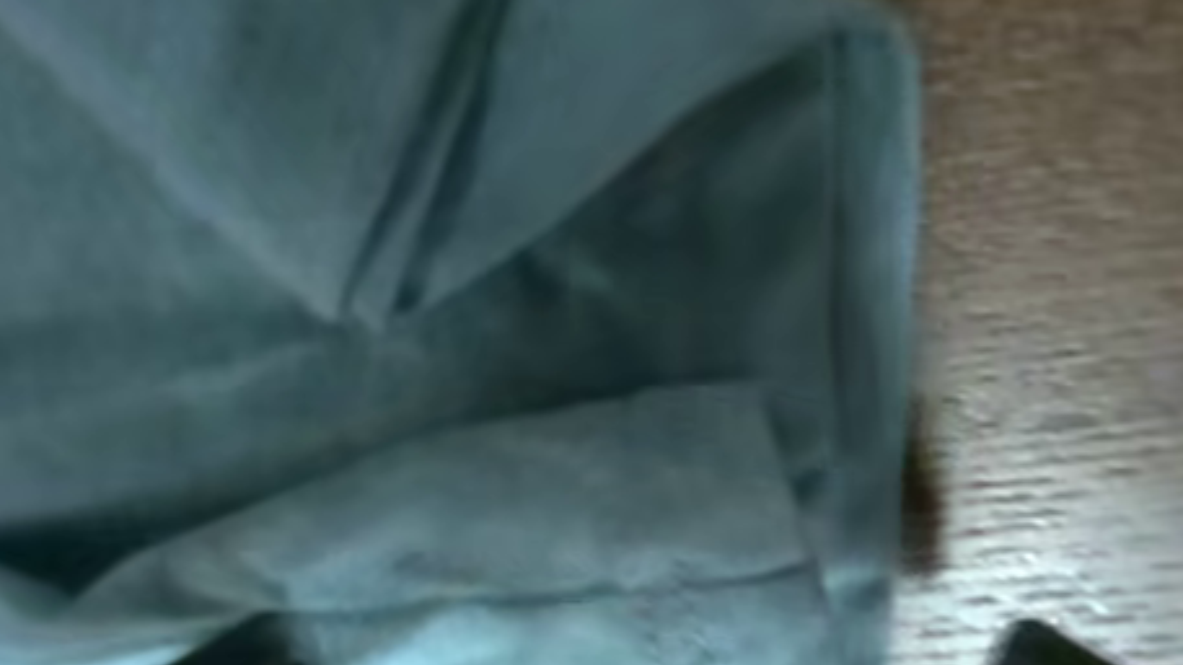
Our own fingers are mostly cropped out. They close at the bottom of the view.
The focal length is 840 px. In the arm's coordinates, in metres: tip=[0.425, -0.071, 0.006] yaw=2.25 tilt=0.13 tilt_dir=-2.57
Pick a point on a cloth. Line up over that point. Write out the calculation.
Cloth: pixel (374, 195)
Going straight down, the gripper lands at: (642, 638)
Error right in the image ~ -0.028 m
Error up in the image ~ 0.052 m
Image right, in the arm's axes = (cos(yaw), sin(yaw)) = (cos(2.25), sin(2.25)) = (-0.628, 0.778)
Image up, in the arm's axes = (-sin(yaw), cos(yaw)) = (-0.778, -0.628)
Move = error right * image right + error up * image up = -0.028 * (-0.628, 0.778) + 0.052 * (-0.778, -0.628) = (-0.023, -0.054) m
New position = tip + move = (0.425, -0.071) + (-0.023, -0.054) = (0.402, -0.125) m
Distance to move = sqrt((-0.023)**2 + (-0.054)**2) = 0.059 m
Lined up before the move (within 0.02 m)? 0.059 >= 0.02, so no
